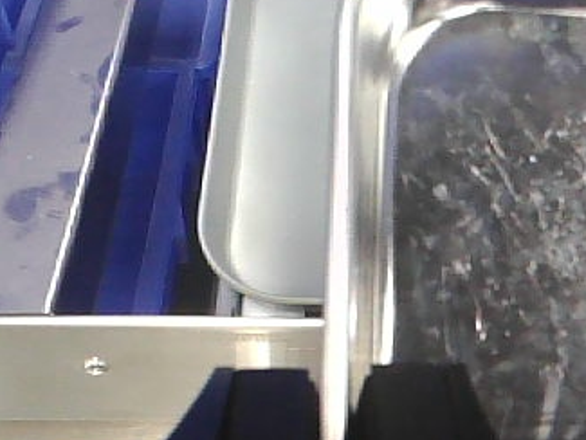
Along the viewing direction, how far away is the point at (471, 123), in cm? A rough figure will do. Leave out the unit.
24

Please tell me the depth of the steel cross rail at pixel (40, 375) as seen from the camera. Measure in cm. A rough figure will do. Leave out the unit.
30

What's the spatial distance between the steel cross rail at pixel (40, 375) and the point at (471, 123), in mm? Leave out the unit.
163

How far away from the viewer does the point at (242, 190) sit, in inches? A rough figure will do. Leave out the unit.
14

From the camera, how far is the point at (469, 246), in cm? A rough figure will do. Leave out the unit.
22

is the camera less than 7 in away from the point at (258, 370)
yes

